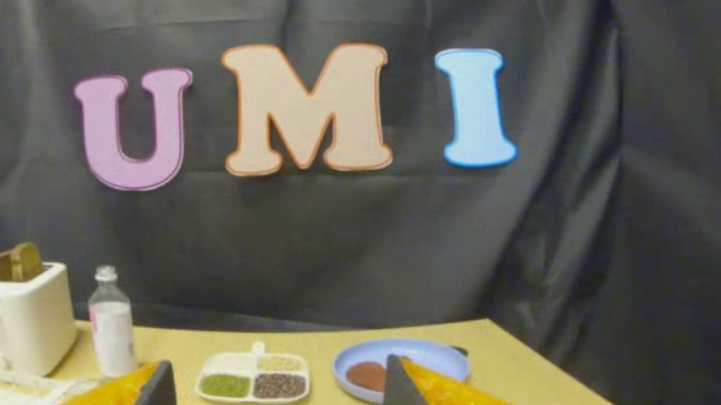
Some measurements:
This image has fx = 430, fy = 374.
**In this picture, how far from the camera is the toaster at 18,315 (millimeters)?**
Around 436 millimeters.

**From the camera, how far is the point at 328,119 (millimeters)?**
935 millimeters, roughly.

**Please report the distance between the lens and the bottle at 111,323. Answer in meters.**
Depth: 0.497 meters.

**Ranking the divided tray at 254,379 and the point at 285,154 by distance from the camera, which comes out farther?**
That's the point at 285,154.

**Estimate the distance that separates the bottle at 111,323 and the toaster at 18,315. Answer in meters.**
It's about 0.143 meters.

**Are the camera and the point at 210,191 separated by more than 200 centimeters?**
nope

